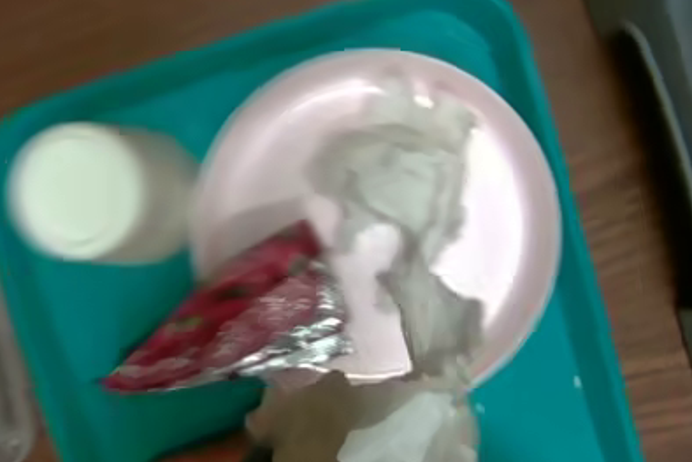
(1) If you measured the white cup with a tape, what would you get along its longest side (millimetres)?
Solution: 81mm
(2) How wide do my fingers need to spread to hold the white cup (millimetres)?
Solution: 55mm
(3) Tell me the distance from the viewpoint to the round pale plate. (Unit: millimetres)
Solution: 296mm
(4) What's the camera depth reading for the white cup (millimetres)?
Solution: 232mm
